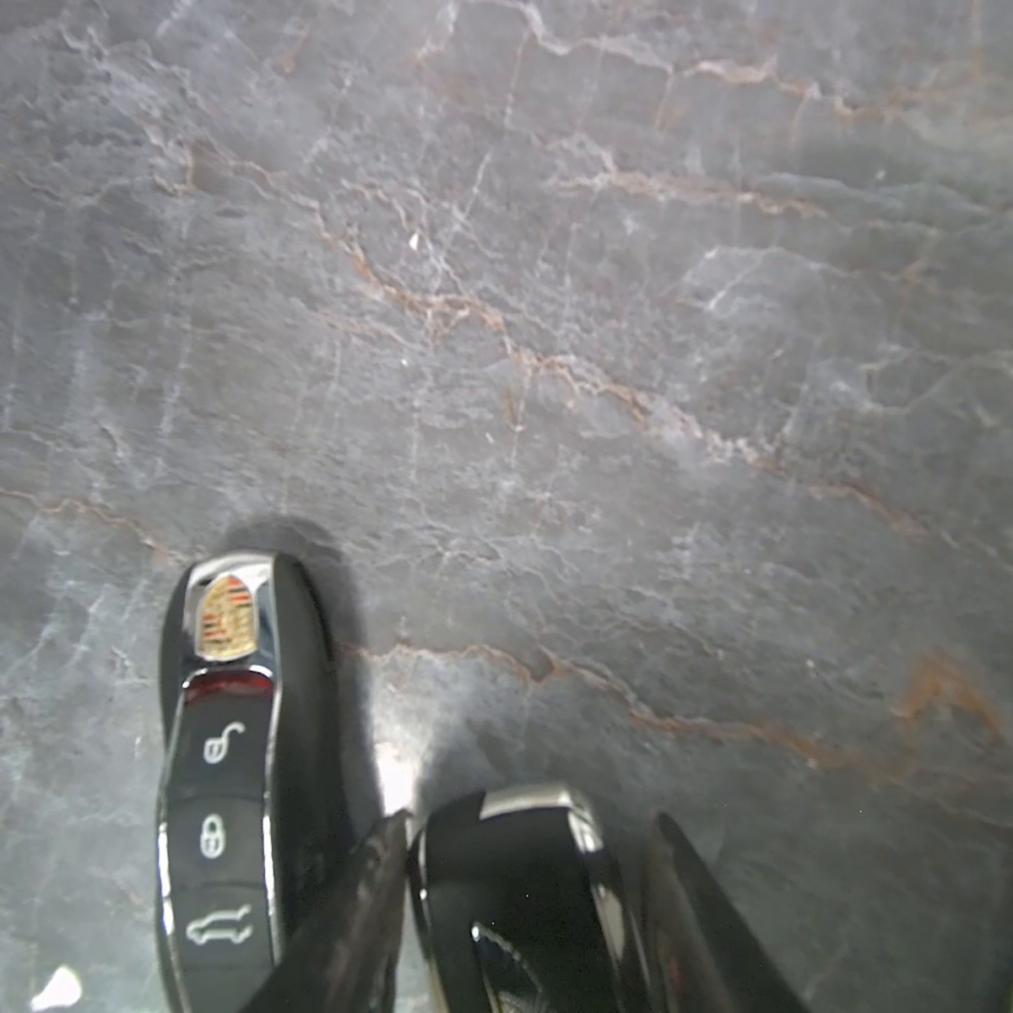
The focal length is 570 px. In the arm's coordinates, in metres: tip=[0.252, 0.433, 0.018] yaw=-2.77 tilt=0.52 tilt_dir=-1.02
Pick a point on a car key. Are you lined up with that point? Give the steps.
Car key: pixel (251, 796)
Spot straight below the gripper: (528, 827)
Offset right in the image ≈ -0.042 m
Offset up in the image ≈ 0.007 m
Image right, in the arm's axes = (cos(yaw), sin(yaw)) = (cos(-2.77), sin(-2.77)) = (-0.932, -0.363)
Image up, in the arm's axes = (-sin(yaw), cos(yaw)) = (0.363, -0.932)
Move = offset right · image right + offset up · image up = -0.042 · (-0.932, -0.363) + 0.007 · (0.363, -0.932) = (0.042, 0.009) m
Goal = tip + move = (0.252, 0.433) + (0.042, 0.009) = (0.294, 0.442) m
Length of the move = √(0.042² + 0.009²) = 0.043 m
Lined up (within 0.02 m)? 0.043 ≥ 0.02, so no
